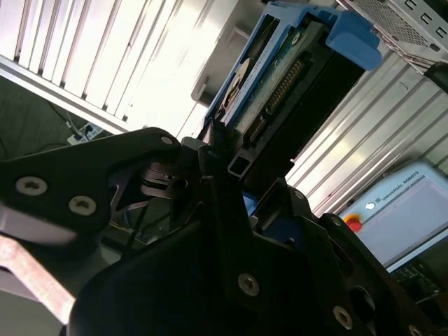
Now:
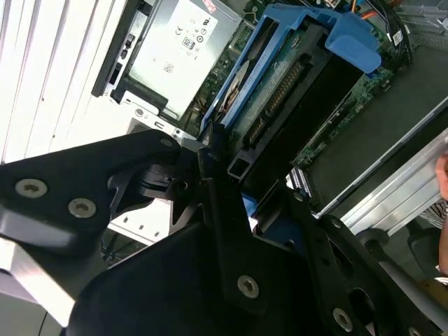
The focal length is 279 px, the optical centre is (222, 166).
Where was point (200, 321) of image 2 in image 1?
on the gripper
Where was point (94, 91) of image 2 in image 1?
out of view
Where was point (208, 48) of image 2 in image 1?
out of view
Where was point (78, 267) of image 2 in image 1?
on the gripper
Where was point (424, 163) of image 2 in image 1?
out of view
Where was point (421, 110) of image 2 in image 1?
out of view
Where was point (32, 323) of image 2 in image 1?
hidden
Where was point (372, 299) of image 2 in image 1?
on the gripper
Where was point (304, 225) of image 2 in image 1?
on the gripper
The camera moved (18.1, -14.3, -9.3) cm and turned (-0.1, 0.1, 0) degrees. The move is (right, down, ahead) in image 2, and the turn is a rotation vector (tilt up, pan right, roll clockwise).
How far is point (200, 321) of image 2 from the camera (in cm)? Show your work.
In image 1: it moves with the camera, so can't triangulate
Estimated depth ≈ 5.9 cm
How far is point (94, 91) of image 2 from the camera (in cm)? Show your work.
In image 1: out of view, so can't triangulate
Estimated depth ≈ 31.0 cm
